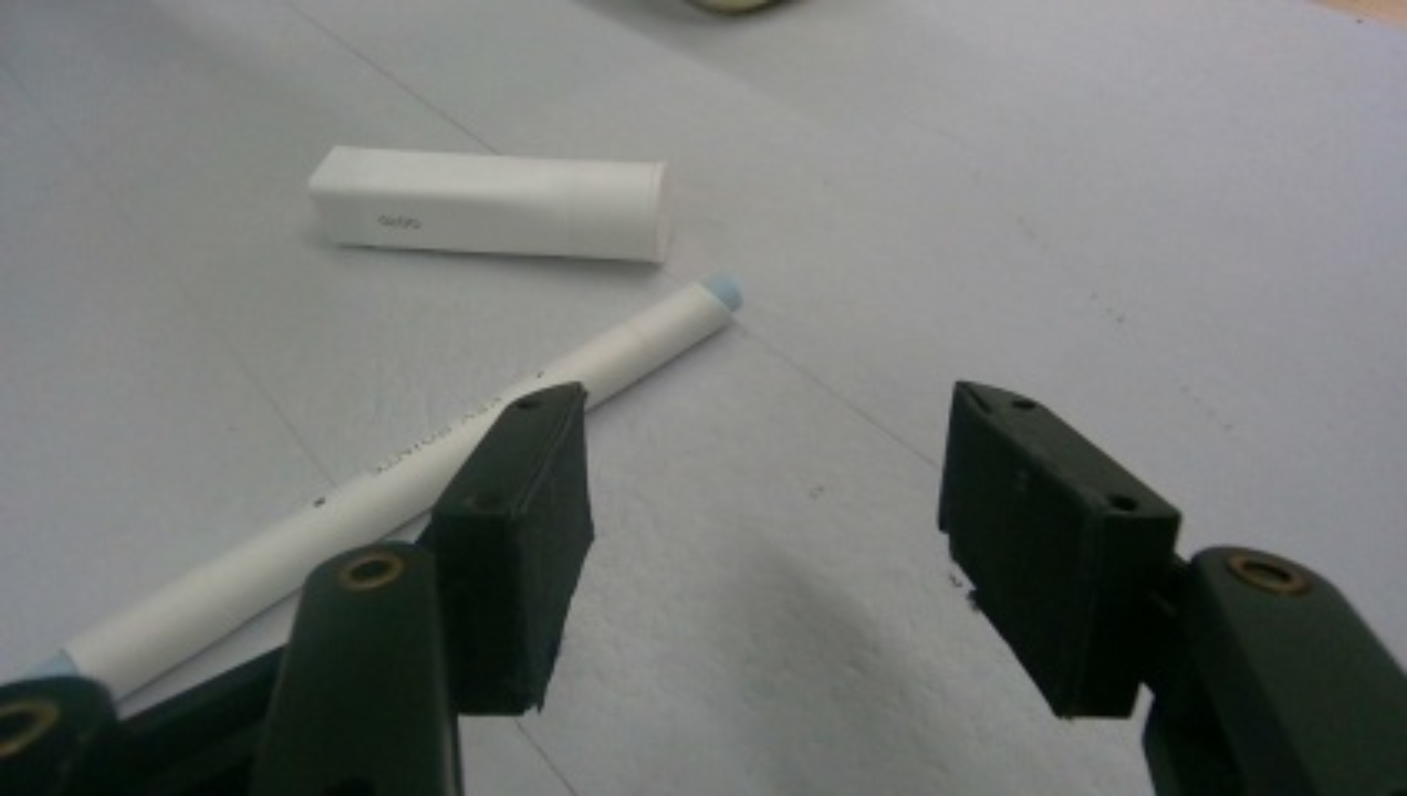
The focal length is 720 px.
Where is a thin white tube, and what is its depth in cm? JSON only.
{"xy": [230, 588], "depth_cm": 12.6}
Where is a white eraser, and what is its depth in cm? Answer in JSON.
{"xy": [403, 200], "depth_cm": 17.5}
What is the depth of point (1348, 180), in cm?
21.9
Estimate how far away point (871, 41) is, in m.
0.266
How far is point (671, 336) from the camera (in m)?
0.163
